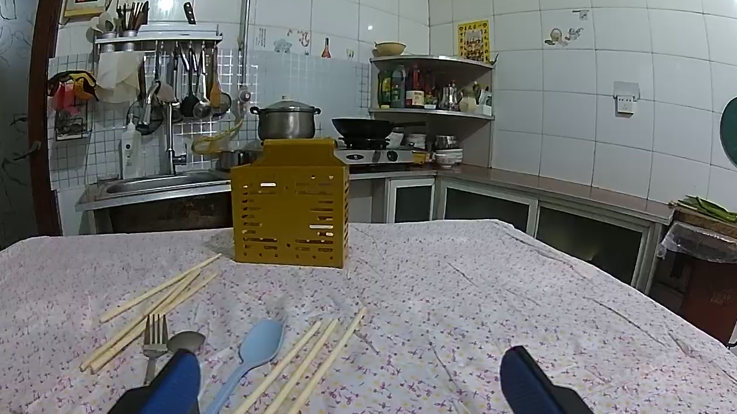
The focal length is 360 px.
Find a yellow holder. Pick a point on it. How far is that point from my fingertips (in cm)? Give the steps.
Where the fingertips would meet: at (351, 343), depth ≈ 12.9 cm
Yellow holder: at (292, 204), depth ≈ 45.8 cm
Forward = object depth - fingertip depth = 45.8 - 12.9 = 32.9 cm
Right of the fingertips ≈ -7.3 cm
Down from the fingertips ≈ -8.5 cm
Straight-line distance = sqrt(forward^2 + right^2 + down^2) = sqrt(32.9^2 + (-7.3)^2 + (-8.5)^2) = 34.8 cm
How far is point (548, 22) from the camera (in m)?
1.511
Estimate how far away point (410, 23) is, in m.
2.098
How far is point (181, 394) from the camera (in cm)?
8.8
